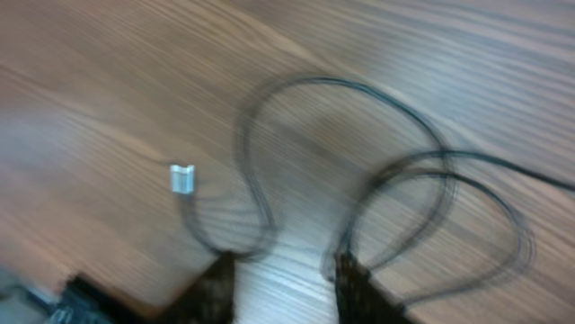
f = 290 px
Can you tell me whether pixel x=458, y=228 or pixel x=22, y=178 is closer to the camera?
Pixel x=458, y=228
Quick one: depth of pixel x=388, y=149?
25.8 cm
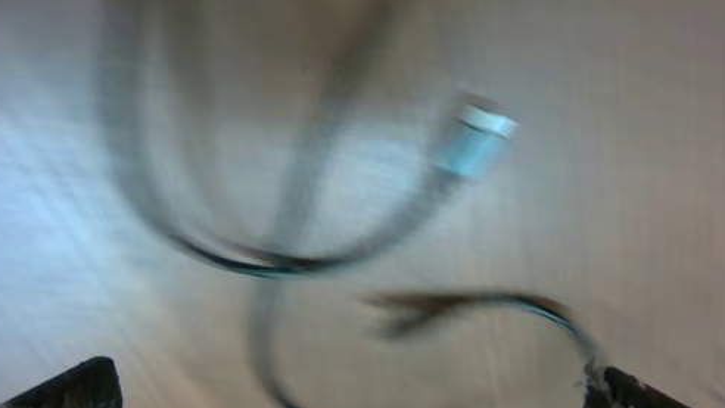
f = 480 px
Quick one: depth of pixel x=345, y=115?
19.2 cm
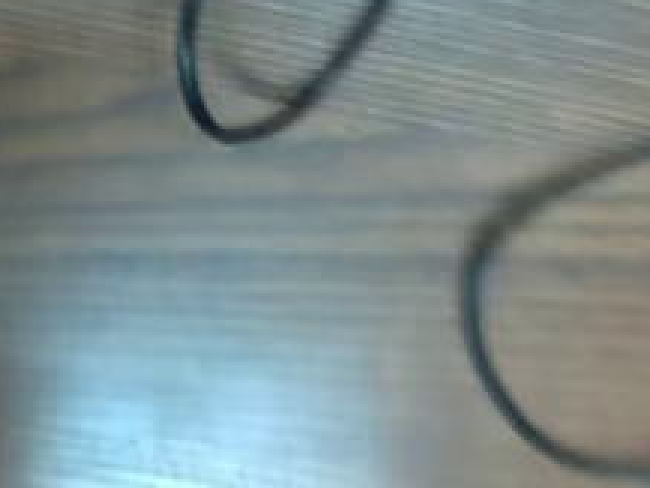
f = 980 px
Quick one: depth of pixel x=372, y=267?
32.1 cm
